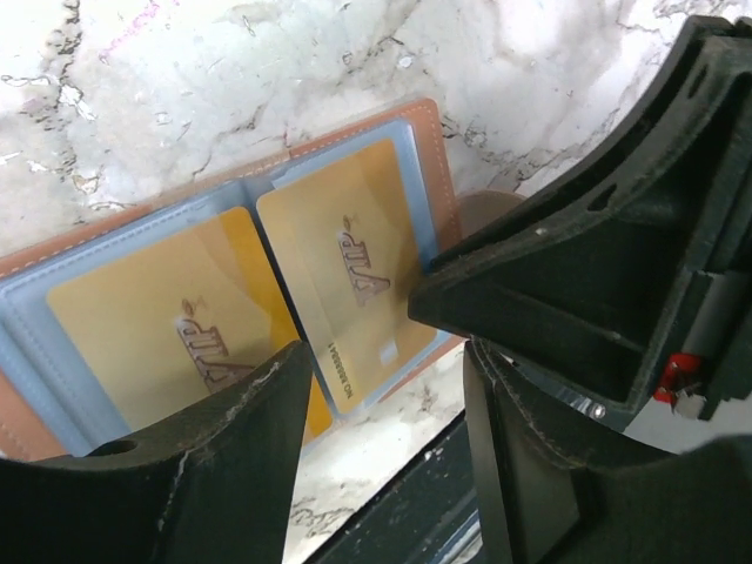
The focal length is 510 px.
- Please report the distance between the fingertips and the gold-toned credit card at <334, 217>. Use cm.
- Around 4.6 cm.
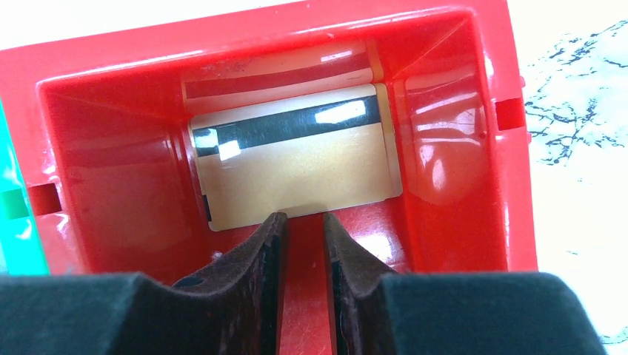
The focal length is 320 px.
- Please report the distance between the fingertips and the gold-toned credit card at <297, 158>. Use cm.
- Around 2.9 cm.
